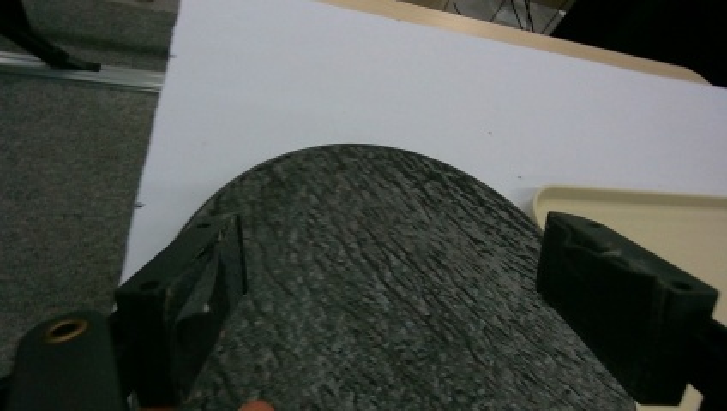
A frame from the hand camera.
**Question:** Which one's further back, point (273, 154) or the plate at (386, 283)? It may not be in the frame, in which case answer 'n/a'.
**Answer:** Point (273, 154).

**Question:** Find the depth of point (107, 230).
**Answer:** About 81.3 cm.

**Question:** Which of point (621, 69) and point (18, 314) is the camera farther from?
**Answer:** Point (18, 314).

